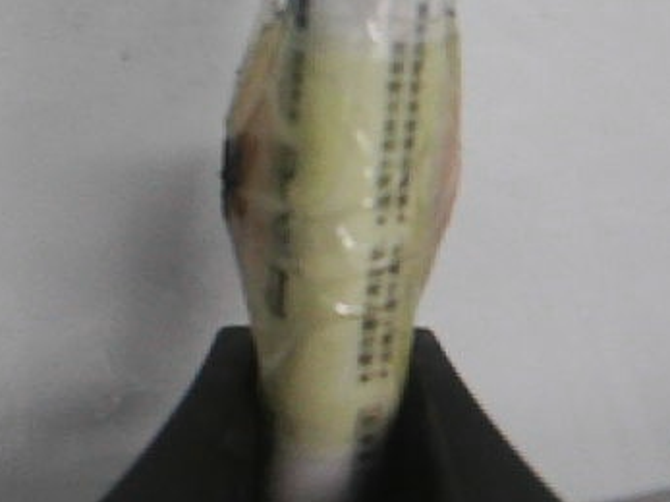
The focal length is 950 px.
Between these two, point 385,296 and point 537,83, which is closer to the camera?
point 385,296

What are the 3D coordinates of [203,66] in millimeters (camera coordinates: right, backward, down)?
(-22, -158, -31)

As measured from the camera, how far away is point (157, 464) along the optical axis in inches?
3.34

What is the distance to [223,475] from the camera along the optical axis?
83 millimetres

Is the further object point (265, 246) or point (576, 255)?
point (576, 255)

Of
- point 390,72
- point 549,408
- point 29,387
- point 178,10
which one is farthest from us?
point 549,408

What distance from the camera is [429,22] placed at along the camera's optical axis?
3.17 inches

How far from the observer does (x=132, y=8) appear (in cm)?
15.2

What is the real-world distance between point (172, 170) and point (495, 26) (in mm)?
62

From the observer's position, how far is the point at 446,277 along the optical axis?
18.3 cm

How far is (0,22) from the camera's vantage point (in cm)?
14.9

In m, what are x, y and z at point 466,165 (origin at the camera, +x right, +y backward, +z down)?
(0.024, -0.174, -0.016)

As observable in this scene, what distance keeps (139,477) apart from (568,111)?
0.386ft

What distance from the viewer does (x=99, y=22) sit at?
0.497 feet

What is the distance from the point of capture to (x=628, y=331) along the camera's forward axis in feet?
0.634

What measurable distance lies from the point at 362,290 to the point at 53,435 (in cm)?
10.8

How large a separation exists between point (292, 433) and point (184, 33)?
0.082 metres

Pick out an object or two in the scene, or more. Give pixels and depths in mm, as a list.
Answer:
- white marker (356,130): 83 mm
